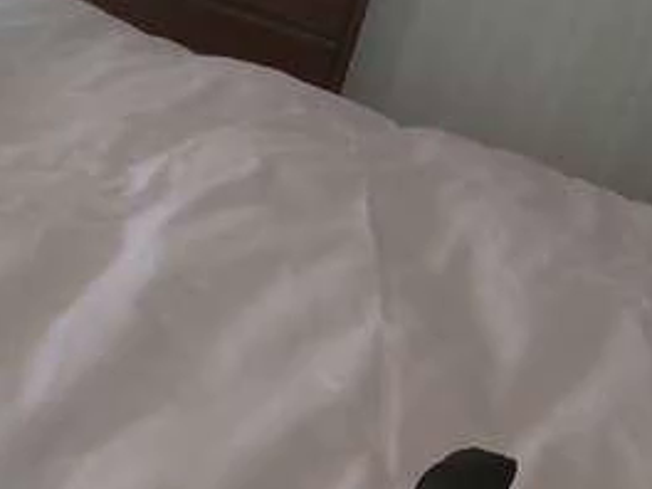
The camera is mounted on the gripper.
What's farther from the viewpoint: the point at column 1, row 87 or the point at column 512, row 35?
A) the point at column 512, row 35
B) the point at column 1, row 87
A
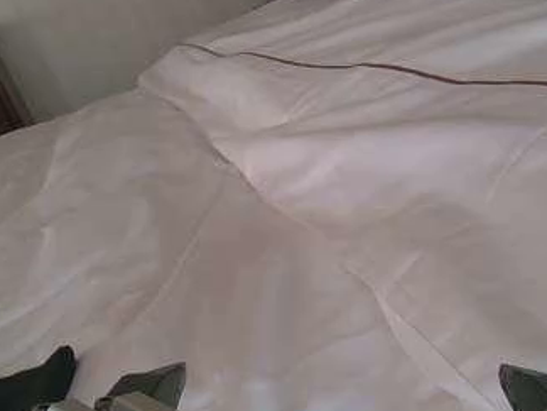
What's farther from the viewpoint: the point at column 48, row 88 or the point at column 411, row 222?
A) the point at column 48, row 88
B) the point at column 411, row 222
A
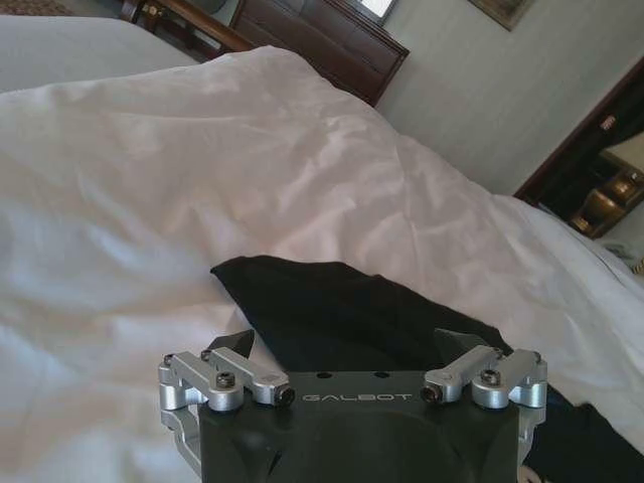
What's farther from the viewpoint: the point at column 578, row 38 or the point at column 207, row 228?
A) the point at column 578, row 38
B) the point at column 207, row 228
A
